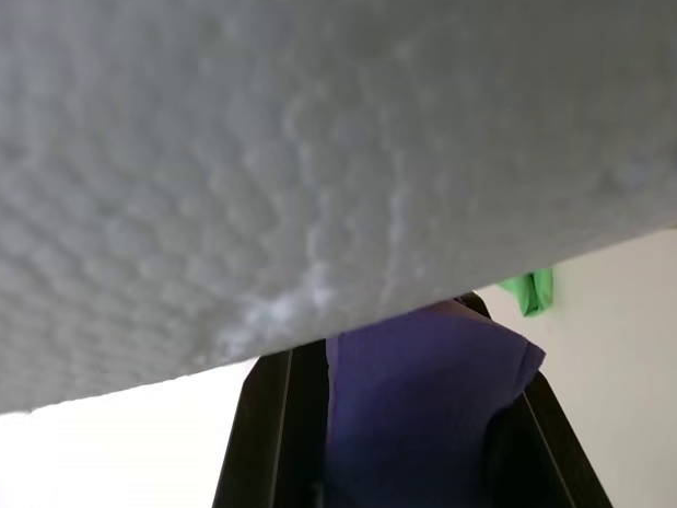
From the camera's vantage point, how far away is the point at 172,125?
4.3 centimetres

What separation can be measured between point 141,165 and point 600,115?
47 millimetres

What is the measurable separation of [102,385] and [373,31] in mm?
57

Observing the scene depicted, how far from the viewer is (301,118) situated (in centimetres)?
4.4

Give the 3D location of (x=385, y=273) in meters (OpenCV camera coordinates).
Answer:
(0.006, 0.002, 0.054)

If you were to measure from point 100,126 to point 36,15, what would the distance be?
1.0cm

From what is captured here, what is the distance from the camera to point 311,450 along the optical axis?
0.062 m

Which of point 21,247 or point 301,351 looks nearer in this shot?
point 21,247

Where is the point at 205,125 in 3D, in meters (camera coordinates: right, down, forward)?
(-0.013, -0.013, 0.043)

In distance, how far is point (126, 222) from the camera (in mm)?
47

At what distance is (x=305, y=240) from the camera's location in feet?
0.166

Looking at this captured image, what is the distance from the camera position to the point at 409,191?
47mm

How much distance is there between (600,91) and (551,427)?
1.86 inches

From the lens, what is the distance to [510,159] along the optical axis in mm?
46

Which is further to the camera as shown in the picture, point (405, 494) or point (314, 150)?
point (405, 494)

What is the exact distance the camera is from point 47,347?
0.168 feet

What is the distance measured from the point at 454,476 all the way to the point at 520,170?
4.9 cm

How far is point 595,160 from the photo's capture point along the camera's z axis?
4.6 cm

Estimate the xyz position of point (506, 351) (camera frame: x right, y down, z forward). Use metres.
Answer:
(0.026, 0.015, 0.065)

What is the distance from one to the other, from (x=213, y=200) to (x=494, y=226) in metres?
0.032
